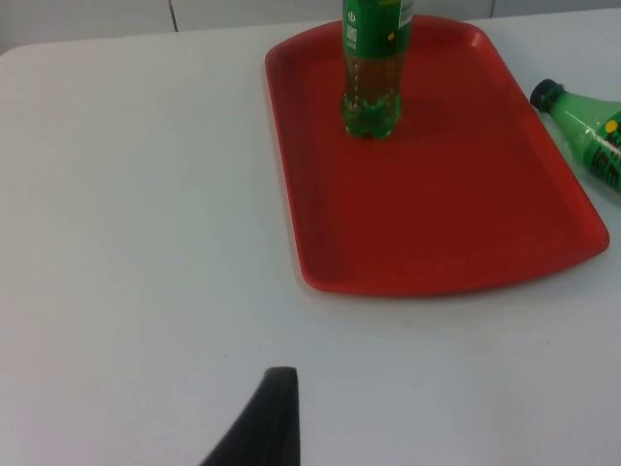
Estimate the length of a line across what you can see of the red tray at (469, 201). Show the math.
Physical size ≈ 25.6 cm
Edge pixels: (285, 177), (545, 131)
Size in the image = sqrt((545 - 285)^2 + (177 - 131)^2) = 264 px
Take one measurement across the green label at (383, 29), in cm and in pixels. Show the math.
Physical size ≈ 5.5 cm
Edge pixels: (343, 29), (409, 29)
Size in the image = 409 - 343 = 66 px
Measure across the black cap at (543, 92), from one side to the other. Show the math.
Physical size ≈ 2.5 cm
Edge pixels: (536, 86), (555, 102)
Size in the image = sqrt((555 - 536)^2 + (102 - 86)^2) = 25 px
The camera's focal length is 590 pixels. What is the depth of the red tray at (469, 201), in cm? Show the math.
Distance from the camera = focal length * physical size / size in the image = 590 * 25.6 / 264 = 57.2 cm
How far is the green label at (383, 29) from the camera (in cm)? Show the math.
Distance from the camera = focal length * physical size / size in the image = 590 * 5.5 / 66 = 49.2 cm
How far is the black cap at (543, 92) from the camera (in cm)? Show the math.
Distance from the camera = focal length * physical size / size in the image = 590 * 2.5 / 25 = 59.0 cm
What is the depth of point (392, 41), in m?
0.50
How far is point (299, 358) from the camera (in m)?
0.44
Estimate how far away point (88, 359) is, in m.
0.44
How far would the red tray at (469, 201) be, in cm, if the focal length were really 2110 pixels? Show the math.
Distance from the camera = focal length * physical size / size in the image = 2110 * 25.6 / 264 = 204.6 cm
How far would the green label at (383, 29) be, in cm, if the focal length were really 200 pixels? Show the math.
Distance from the camera = focal length * physical size / size in the image = 200 * 5.5 / 66 = 16.7 cm
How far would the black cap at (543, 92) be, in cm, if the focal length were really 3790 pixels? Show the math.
Distance from the camera = focal length * physical size / size in the image = 3790 * 2.5 / 25 = 379.0 cm
